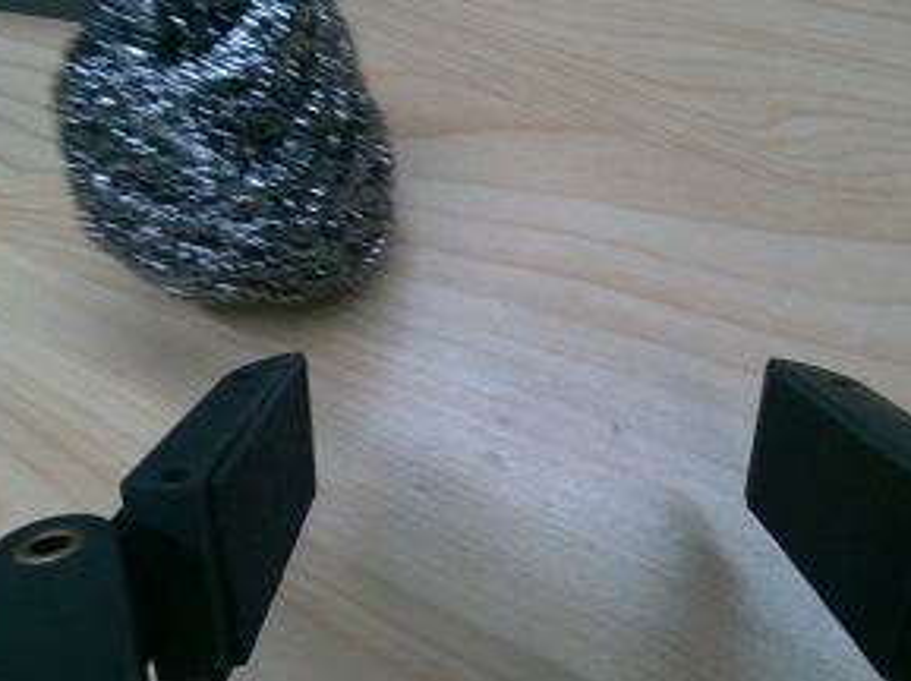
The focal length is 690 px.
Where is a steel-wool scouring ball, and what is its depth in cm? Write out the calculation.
Pixel: (228, 152)
Endpoints: (64, 151), (389, 151)
Apparent span = 389 - 64 = 325 px
Physical span ≈ 5.4 cm
Depth = focal length · physical span / apparent span = 690 · 5.4 / 325 = 11.5 cm
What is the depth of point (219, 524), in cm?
6.6
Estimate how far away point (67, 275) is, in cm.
14.8
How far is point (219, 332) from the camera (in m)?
0.141
